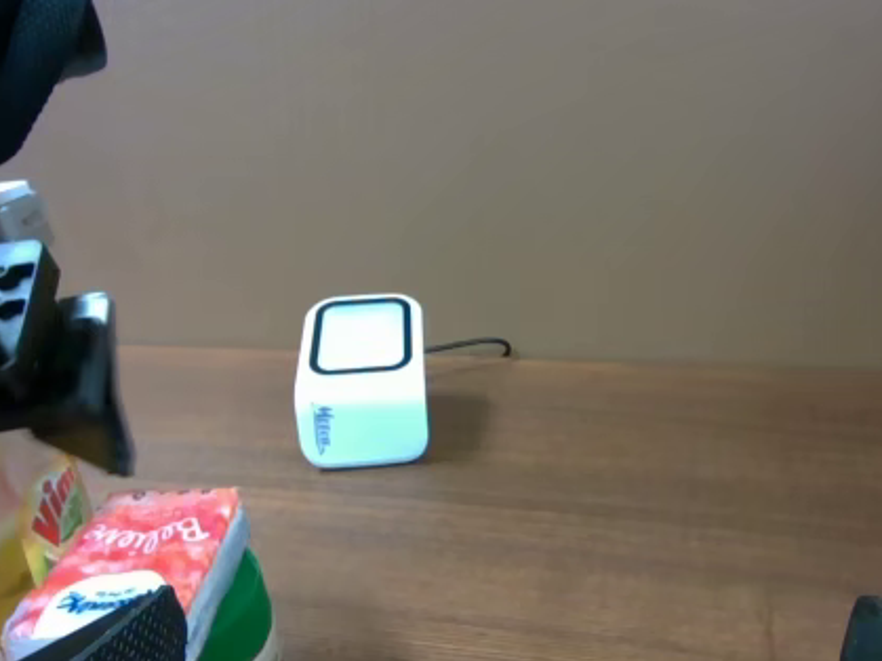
If the green lid near (241, 624) were moved to the opposite side of the gripper, would it then be to the left of the gripper from the camera's view? Answer: no
Suppose the picture were reflected as in a mirror. Where would the gripper sit relative to the green lid near (241, 624), left or right? Answer: left
